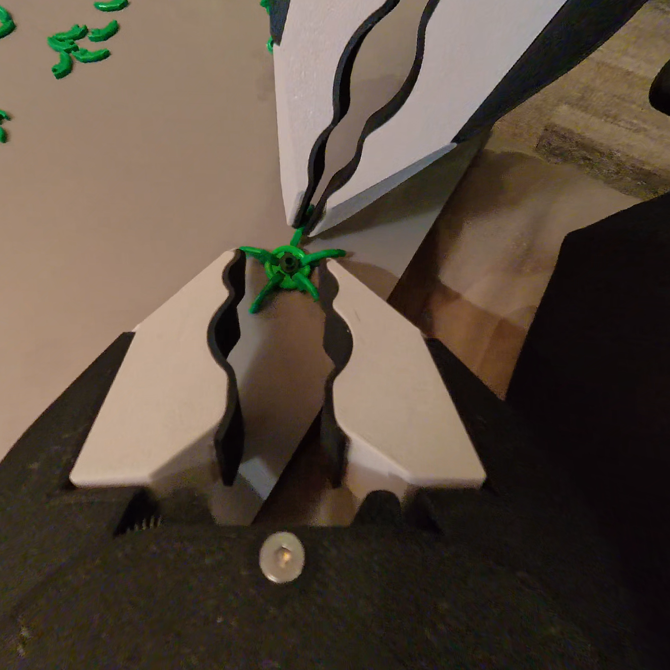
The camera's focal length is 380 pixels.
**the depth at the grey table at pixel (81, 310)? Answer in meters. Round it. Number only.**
0.14

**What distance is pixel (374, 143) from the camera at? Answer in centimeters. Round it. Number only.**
11

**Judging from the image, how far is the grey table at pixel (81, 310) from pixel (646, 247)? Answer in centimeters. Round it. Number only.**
22

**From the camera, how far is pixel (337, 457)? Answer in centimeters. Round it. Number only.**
8

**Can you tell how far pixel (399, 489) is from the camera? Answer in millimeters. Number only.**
69

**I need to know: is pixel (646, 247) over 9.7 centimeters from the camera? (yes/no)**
yes

